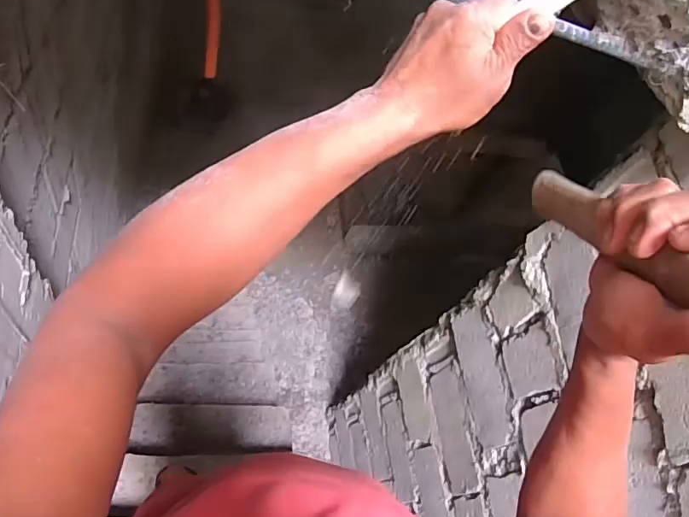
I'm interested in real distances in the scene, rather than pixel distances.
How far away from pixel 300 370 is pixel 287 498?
2561mm

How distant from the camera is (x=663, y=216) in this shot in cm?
22.7

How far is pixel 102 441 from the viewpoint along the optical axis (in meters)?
0.229

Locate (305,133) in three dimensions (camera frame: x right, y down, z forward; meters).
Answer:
(-0.024, -0.079, 0.326)

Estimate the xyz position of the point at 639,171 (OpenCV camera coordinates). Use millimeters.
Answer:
(546, -157, 848)

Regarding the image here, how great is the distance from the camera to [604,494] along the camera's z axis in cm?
33.2

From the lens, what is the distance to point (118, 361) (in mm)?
271

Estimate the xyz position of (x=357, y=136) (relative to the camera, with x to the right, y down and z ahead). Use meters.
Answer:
(0.008, -0.076, 0.322)

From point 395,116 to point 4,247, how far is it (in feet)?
2.009

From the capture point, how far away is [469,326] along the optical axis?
4.761ft

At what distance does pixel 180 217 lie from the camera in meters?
0.302

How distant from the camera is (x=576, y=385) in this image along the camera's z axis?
324mm

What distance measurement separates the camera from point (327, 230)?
3.250 meters

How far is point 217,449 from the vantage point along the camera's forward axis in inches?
65.64
